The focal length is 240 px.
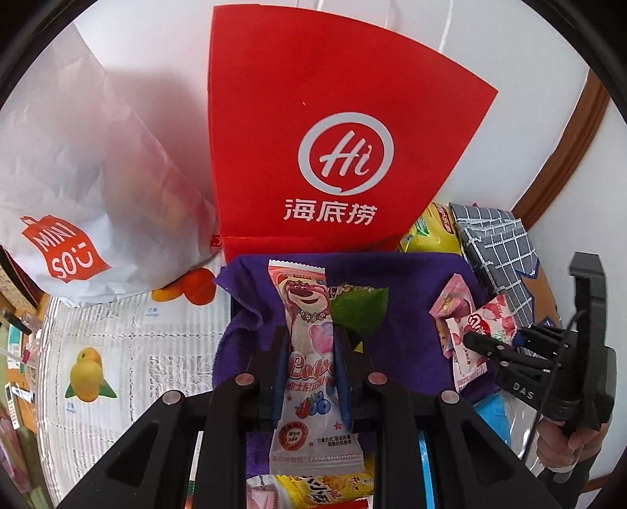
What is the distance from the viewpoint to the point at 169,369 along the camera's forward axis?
19.6 cm

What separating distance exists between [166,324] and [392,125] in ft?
0.938

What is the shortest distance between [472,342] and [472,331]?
14mm

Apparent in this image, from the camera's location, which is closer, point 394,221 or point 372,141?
point 372,141

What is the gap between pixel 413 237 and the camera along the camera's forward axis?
315mm

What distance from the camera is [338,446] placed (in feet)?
0.266

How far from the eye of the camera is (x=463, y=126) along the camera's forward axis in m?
0.150

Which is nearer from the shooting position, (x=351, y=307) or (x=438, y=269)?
(x=351, y=307)

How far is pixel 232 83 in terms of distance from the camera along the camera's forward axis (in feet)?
0.376

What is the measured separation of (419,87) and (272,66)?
4.19 inches

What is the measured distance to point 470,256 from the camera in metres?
0.315

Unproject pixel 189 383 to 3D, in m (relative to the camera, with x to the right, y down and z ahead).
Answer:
(-0.115, 0.107, 0.193)

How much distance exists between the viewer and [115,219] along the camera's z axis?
136 mm

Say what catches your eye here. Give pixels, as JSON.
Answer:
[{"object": "orange label", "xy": [68, 249]}]

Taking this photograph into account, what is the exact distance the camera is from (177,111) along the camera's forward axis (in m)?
0.191

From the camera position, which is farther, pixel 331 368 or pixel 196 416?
pixel 331 368

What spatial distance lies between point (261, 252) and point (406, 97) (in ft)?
0.692

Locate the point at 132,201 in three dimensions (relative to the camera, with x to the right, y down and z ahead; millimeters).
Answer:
(-140, -56, 147)
